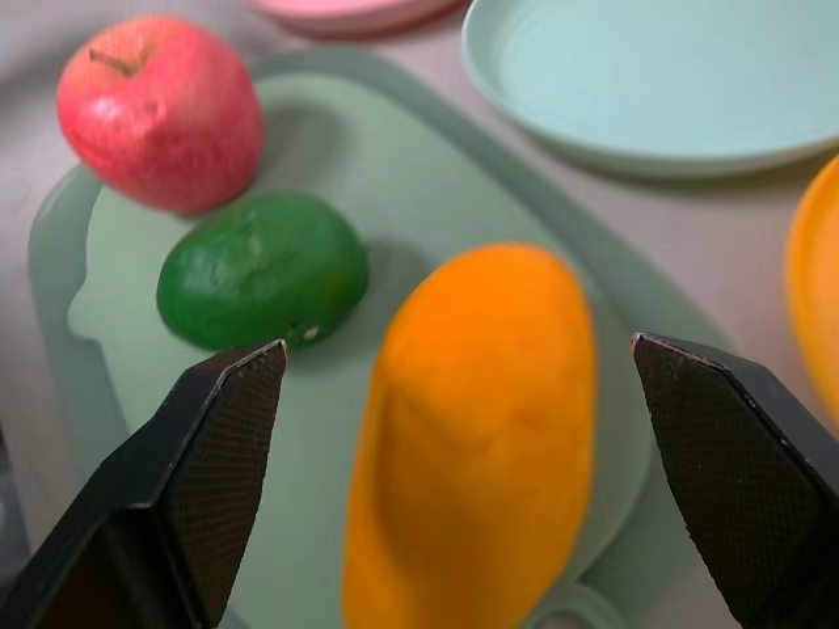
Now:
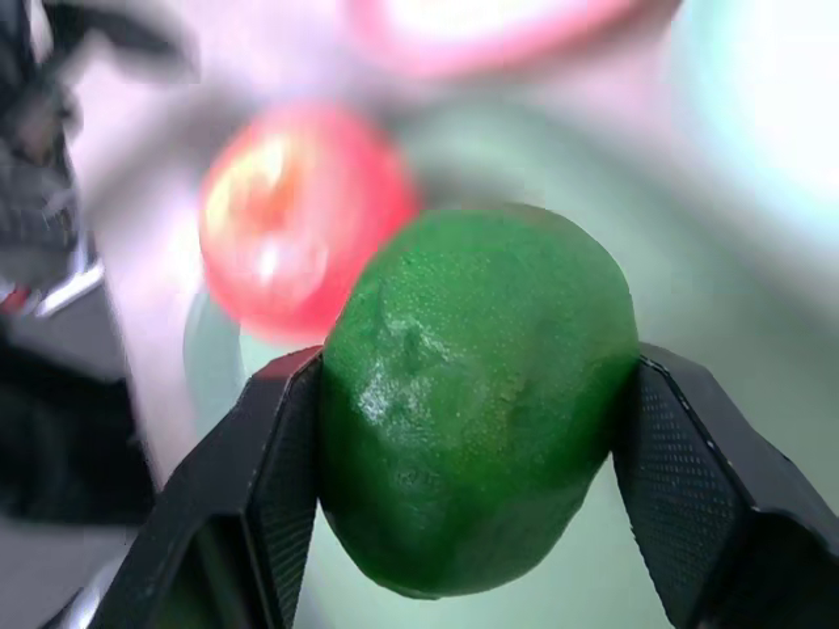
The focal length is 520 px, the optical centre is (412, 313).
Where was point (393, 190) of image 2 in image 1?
[214, 86]
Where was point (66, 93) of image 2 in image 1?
out of view
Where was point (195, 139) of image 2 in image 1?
hidden
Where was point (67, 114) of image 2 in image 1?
out of view
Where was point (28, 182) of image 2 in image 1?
out of view
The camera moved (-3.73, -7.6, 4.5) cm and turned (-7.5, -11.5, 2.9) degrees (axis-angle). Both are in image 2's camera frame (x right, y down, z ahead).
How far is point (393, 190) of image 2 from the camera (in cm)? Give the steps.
Same point in image 1: (214, 86)
Lens distortion: small
Corrected for the turn = (214, 86) rotated by (7.5, 11.5, -2.9) degrees = (305, 24)
Shift in y = 24 - 190 = -166 px
Pixels from centre = 24 - 313 = -289 px
Depth = (focal length * move down - pixels from centre * move ahead) / shift = (520 * (-7.6) - (-289) * 4.5) / (-166) = (-3952 - (-1300.5)) / (-166) = -2651.5 / (-166) = 16.0 cm
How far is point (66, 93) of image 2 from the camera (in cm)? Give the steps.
Same point in image 1: out of view, so can't triangulate
Depth by eye ≈ 22.2 cm
